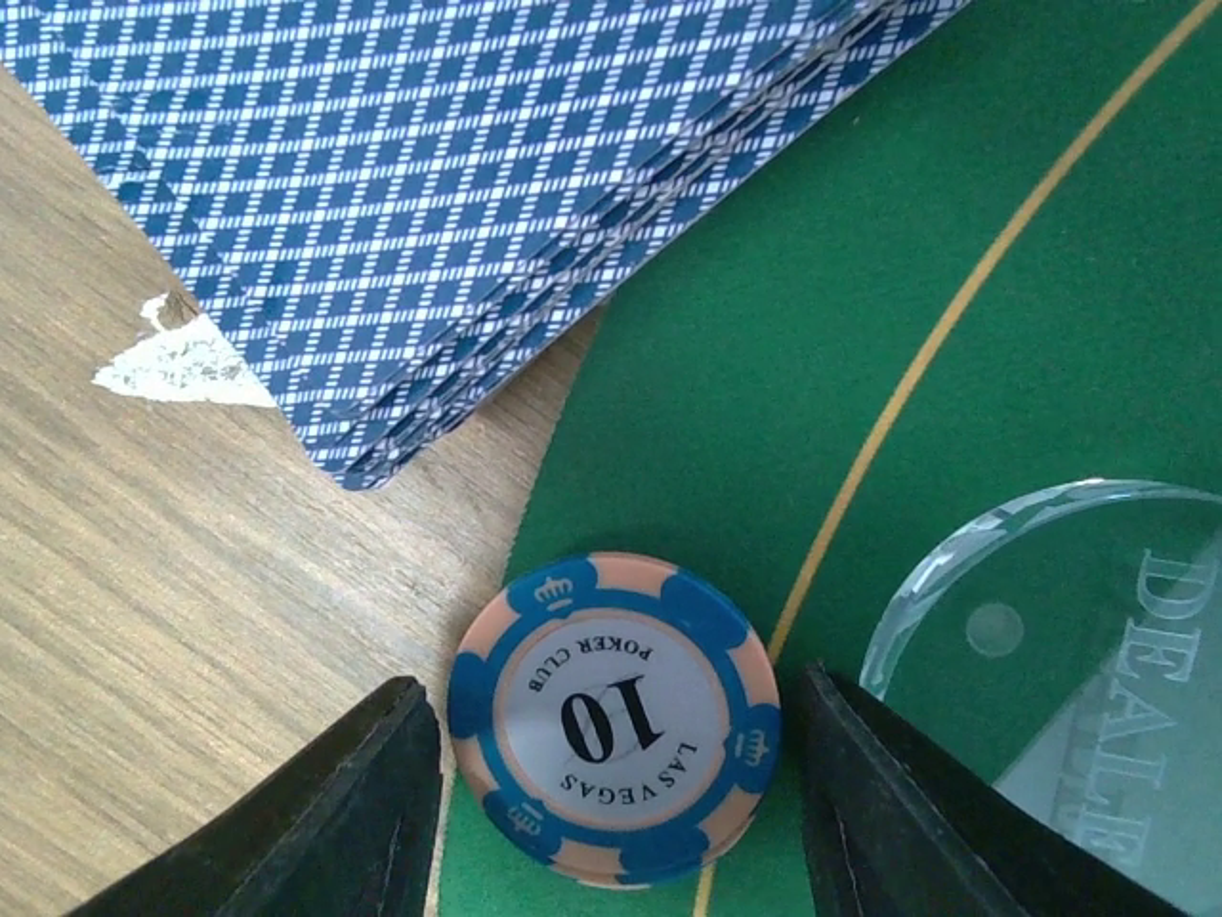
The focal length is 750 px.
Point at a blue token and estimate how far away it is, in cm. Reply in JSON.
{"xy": [613, 715], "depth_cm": 8.8}
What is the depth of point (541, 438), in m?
0.097
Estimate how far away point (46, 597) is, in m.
0.107
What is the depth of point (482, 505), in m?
0.099
